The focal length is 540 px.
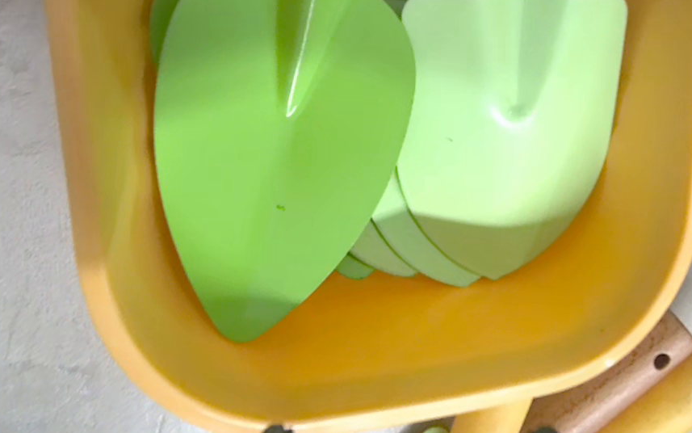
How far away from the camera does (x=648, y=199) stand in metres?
0.15

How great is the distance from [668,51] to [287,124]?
11.3cm

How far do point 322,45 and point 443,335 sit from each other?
0.09m

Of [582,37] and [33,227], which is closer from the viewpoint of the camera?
[582,37]

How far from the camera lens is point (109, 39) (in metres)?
0.13

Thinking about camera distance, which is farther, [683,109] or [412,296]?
[412,296]

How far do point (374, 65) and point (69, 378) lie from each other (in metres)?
0.14

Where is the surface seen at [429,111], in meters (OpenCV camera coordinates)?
(0.027, -0.031, 0.164)

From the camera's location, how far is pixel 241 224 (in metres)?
0.16

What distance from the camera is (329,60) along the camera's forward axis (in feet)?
0.52

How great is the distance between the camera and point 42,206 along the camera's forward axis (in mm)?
191

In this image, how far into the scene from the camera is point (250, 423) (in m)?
0.14

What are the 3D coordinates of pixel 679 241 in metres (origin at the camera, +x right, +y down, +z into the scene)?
(0.096, 0.007, 0.145)

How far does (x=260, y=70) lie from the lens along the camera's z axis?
15.7 cm

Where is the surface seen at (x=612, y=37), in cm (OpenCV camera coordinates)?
(8.2, -5.2, 15.3)

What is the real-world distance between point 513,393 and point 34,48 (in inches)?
6.75

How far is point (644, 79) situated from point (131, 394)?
0.656ft

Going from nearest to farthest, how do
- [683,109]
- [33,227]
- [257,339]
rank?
[683,109], [257,339], [33,227]

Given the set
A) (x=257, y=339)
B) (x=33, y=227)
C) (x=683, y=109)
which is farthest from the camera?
(x=33, y=227)

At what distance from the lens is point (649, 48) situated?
0.15 metres

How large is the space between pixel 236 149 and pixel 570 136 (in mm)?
103

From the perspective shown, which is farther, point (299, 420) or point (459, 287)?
point (459, 287)

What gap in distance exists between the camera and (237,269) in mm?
165
